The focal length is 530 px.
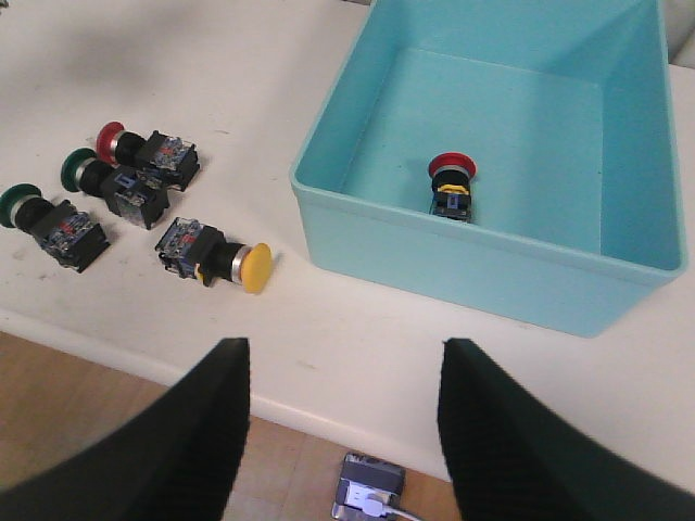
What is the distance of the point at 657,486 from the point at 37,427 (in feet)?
4.187

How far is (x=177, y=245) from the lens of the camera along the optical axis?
395 mm

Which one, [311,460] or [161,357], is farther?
[311,460]

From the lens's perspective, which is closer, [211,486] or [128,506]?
[128,506]

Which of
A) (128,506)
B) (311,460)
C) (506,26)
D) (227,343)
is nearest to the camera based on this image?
(128,506)

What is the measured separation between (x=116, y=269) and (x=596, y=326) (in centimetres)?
35.6

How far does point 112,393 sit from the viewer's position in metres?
1.134

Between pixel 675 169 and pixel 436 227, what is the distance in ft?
0.544

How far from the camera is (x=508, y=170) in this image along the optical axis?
48.3 cm

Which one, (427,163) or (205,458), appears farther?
(427,163)

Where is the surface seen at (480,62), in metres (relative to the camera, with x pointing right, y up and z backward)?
(0.144, 0.196, -0.567)

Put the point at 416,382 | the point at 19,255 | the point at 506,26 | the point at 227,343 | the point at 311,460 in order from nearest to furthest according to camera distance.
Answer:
the point at 227,343
the point at 416,382
the point at 19,255
the point at 506,26
the point at 311,460

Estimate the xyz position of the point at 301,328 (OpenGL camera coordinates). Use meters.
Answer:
(-0.032, -0.059, -0.394)

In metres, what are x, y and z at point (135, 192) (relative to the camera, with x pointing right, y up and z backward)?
(-0.161, 0.043, -0.416)

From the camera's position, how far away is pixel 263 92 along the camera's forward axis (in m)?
0.539

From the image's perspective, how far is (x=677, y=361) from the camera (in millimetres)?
385

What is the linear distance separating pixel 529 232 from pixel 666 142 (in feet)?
0.383

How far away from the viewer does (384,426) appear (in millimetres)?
356

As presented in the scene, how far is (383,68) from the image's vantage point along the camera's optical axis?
1.758ft

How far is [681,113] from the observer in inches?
21.00

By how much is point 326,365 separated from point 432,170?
183 mm

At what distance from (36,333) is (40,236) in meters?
0.071

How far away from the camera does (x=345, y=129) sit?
0.447 meters
